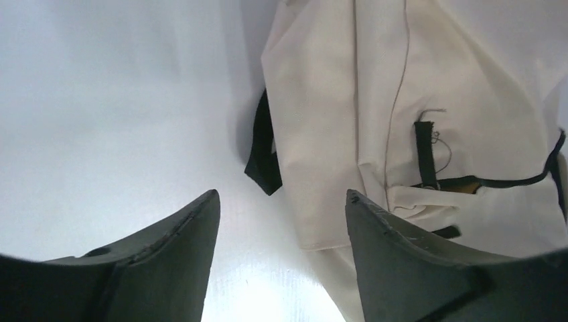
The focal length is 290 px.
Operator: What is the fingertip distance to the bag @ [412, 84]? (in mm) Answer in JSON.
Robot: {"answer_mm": 122}
